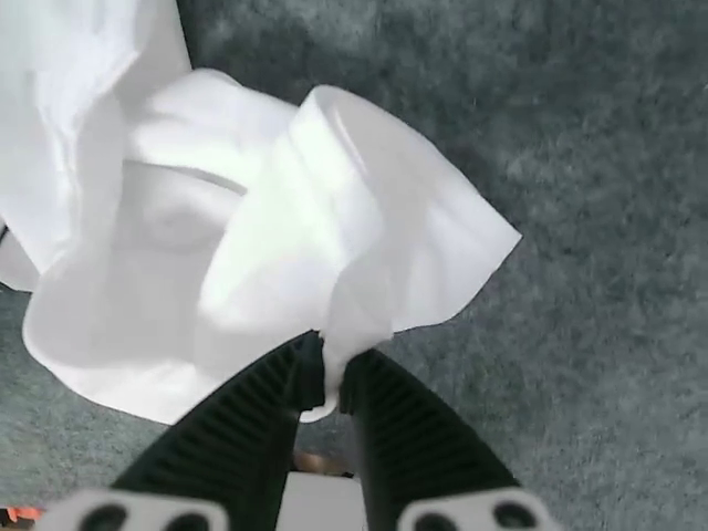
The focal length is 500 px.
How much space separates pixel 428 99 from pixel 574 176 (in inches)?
2.59

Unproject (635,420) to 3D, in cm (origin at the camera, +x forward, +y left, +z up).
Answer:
(24.7, -13.4, -7.6)

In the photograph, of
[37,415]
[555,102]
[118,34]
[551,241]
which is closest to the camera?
[118,34]

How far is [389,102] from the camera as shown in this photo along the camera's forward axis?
185 mm

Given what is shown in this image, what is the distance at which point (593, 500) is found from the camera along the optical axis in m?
0.268

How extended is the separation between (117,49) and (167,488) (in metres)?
0.137

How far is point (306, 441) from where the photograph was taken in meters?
0.249

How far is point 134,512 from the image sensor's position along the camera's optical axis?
71mm

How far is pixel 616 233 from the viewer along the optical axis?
20.7 cm

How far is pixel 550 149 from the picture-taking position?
192mm

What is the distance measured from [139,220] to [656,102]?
194mm

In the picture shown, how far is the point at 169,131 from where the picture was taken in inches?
6.72

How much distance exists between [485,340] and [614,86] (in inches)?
4.54

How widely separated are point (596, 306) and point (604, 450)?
0.279ft

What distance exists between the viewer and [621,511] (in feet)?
0.890

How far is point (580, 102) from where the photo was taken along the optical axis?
0.606 ft

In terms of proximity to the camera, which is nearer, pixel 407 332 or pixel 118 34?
pixel 118 34

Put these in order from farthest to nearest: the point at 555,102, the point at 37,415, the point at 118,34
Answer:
the point at 37,415
the point at 555,102
the point at 118,34

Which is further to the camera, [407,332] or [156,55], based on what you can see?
[407,332]

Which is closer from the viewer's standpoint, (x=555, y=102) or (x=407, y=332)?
(x=555, y=102)

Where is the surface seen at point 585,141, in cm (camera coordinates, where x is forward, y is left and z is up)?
(19.1, -8.4, 4.8)

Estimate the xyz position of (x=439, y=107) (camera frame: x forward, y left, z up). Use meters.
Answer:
(0.186, -0.028, 0.059)

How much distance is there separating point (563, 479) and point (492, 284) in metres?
0.123
